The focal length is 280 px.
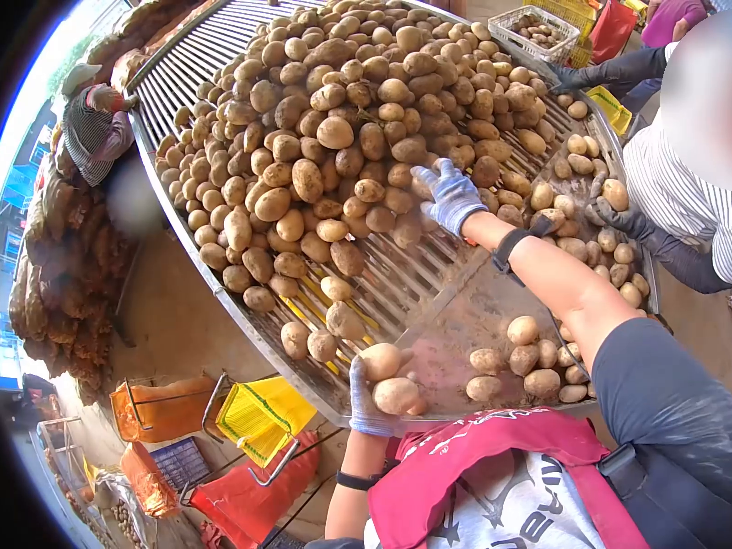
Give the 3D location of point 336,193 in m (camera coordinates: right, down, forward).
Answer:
(-0.062, -0.162, 0.551)

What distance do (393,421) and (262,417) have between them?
61.0 centimetres

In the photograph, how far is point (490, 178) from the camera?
19.53 inches

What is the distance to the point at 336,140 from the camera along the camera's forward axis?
43.9 centimetres

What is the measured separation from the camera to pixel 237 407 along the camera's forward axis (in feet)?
2.445

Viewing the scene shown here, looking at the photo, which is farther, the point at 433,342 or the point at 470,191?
the point at 433,342

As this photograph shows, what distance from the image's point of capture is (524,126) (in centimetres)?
52.2

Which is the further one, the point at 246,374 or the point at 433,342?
the point at 246,374

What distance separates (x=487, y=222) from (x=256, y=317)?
501 mm

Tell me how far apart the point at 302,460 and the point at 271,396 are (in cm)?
71.5

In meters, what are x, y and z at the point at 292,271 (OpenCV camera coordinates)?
(-0.144, -0.006, 0.538)

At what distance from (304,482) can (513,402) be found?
3.976 ft

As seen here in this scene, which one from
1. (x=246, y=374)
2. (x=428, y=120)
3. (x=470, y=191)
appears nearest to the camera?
(x=470, y=191)

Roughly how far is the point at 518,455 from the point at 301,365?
463 millimetres

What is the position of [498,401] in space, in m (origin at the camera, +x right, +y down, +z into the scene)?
(0.259, 0.260, 0.480)

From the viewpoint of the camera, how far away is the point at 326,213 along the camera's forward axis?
20.40 inches

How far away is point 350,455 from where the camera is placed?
1.161ft

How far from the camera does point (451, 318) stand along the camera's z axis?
51.4cm

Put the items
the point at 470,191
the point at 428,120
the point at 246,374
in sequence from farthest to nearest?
the point at 246,374, the point at 428,120, the point at 470,191

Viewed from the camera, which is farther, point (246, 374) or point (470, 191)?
point (246, 374)

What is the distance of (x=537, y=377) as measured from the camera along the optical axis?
431mm

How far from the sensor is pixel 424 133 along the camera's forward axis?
0.494 meters

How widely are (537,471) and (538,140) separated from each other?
0.630 m
